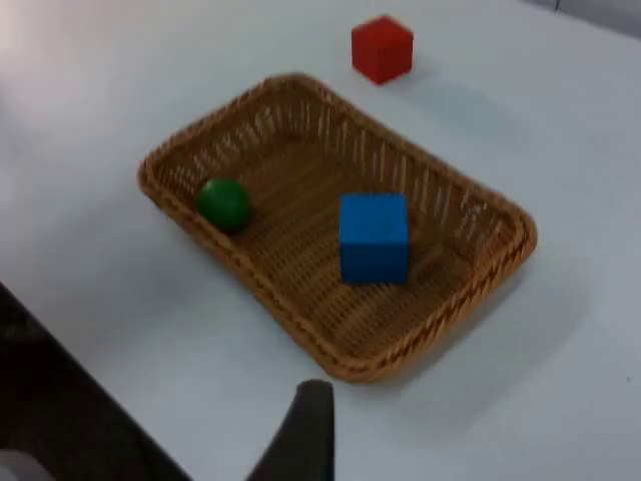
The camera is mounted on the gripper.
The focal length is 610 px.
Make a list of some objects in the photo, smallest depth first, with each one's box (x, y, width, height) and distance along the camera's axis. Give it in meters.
- blue cube: [340, 193, 70, 92]; 0.441 m
- green ball: [197, 178, 52, 55]; 0.494 m
- brown wicker basket: [138, 74, 399, 309]; 0.587 m
- red cube: [352, 16, 62, 68]; 0.633 m

